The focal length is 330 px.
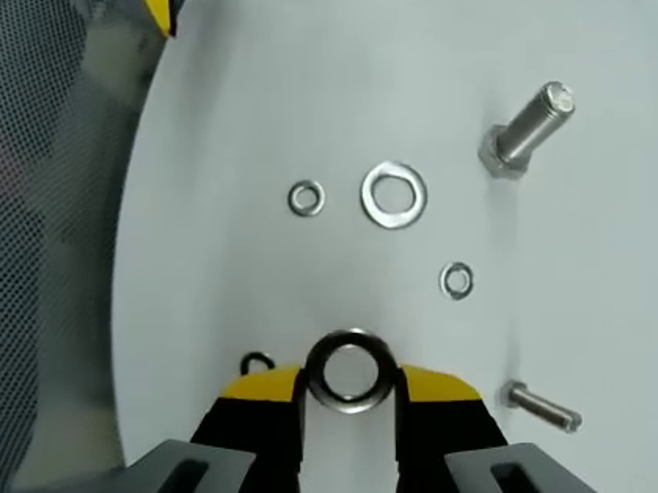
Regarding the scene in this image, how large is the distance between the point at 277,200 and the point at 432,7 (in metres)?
0.185

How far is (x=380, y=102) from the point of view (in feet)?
0.588

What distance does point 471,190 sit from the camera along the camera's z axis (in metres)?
0.169

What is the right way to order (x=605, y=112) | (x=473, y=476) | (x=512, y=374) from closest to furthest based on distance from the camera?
(x=473, y=476), (x=512, y=374), (x=605, y=112)

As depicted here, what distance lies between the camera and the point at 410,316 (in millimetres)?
161

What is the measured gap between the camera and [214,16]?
198 millimetres

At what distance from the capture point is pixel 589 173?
0.168 metres

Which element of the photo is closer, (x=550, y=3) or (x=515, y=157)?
(x=515, y=157)

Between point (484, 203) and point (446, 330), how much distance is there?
2.82 inches

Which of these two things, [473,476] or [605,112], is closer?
[473,476]

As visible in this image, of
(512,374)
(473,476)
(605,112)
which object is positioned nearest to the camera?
(473,476)

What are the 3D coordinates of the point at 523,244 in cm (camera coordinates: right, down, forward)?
(10.8, 0.0, 16.4)

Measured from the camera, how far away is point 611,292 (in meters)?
0.156

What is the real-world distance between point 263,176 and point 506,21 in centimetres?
22.1

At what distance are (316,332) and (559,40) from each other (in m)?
0.288

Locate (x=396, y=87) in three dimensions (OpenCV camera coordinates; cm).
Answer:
(4.0, -9.5, 18.1)

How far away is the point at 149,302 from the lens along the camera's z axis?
0.167 metres

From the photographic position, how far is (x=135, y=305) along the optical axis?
6.59 inches

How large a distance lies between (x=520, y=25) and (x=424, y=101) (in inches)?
5.04

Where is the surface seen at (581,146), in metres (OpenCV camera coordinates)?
(0.171, -0.065, 0.171)

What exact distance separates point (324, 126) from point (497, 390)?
175 millimetres

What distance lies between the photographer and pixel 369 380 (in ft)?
0.514

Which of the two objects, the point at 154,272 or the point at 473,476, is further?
the point at 154,272
